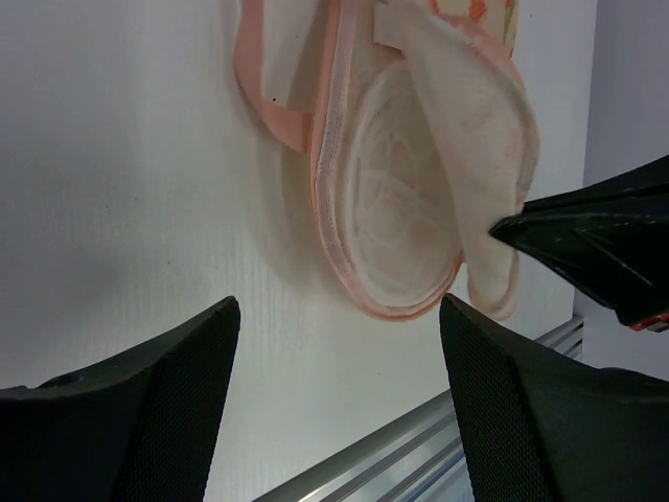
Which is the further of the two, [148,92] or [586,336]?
[586,336]

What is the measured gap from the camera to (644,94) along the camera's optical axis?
648 millimetres

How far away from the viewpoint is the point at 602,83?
681mm

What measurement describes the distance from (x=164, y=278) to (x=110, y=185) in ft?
0.14

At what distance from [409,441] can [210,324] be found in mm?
259

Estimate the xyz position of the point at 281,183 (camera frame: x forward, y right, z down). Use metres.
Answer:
(0.209, -0.030, -0.035)

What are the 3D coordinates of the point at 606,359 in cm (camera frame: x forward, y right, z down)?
(72.0, 47.4, 18.9)

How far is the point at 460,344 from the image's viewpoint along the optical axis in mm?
120

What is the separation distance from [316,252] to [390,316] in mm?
56

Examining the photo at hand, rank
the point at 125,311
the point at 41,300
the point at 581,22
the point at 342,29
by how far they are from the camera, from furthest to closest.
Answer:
the point at 581,22, the point at 342,29, the point at 125,311, the point at 41,300

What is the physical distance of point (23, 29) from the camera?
12.8 centimetres

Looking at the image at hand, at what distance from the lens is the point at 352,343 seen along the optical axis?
0.860 ft

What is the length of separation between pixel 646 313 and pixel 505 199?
92mm

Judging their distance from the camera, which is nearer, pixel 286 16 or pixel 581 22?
pixel 286 16

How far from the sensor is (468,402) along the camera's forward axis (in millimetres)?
113

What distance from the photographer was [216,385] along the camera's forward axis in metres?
0.12

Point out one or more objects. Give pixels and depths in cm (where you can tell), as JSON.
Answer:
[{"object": "white table", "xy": [125, 188], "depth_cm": 15.4}, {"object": "laundry bag", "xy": [397, 209]}]

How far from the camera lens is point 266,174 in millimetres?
201
